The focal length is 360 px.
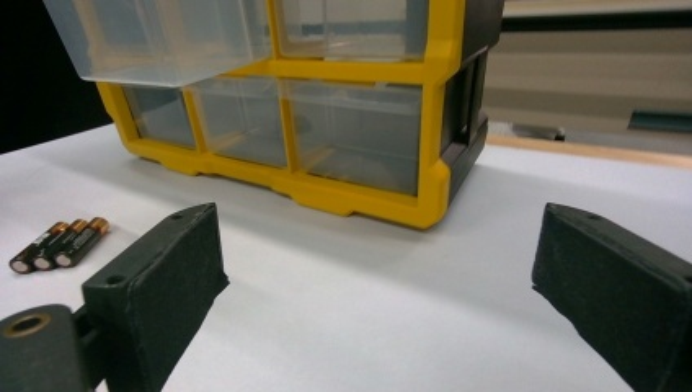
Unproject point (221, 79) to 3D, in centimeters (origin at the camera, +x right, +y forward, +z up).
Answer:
(-10.5, 29.8, 9.8)

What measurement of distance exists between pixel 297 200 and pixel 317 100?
91mm

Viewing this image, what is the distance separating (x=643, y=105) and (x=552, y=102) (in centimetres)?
27.0

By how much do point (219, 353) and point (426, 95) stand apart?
185mm

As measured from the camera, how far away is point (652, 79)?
1.139 m

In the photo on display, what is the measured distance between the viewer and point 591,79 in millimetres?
1220

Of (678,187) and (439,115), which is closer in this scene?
(439,115)

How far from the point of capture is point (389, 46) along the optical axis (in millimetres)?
223

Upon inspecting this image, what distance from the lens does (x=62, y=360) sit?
0.049m

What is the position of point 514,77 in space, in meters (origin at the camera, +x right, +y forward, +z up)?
(0.643, 1.339, 0.448)

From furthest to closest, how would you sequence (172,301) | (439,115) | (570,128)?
(570,128) → (439,115) → (172,301)

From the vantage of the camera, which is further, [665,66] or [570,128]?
[570,128]

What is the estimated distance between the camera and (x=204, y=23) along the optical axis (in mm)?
219

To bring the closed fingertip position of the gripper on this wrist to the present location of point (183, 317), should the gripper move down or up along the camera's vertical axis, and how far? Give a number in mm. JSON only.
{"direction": "down", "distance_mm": 20}

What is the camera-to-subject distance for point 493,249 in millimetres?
235

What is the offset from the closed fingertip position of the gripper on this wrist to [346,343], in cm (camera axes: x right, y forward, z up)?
(-0.8, 6.7, -6.8)

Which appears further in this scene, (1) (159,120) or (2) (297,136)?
(1) (159,120)

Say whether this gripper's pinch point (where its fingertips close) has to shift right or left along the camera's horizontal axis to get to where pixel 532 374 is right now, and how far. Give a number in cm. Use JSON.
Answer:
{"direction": "right", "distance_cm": 7.4}

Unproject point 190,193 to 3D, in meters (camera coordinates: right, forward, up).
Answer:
(-0.151, 0.345, 0.002)

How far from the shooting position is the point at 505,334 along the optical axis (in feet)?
0.576

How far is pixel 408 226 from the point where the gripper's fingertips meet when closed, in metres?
0.163

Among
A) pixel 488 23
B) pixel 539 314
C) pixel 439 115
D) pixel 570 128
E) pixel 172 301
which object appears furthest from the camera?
pixel 570 128

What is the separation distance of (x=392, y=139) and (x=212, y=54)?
0.132 meters

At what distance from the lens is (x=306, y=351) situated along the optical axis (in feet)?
0.579

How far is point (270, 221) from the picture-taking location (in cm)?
28.9

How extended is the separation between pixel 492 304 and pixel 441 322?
0.031 metres

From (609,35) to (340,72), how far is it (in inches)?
51.58
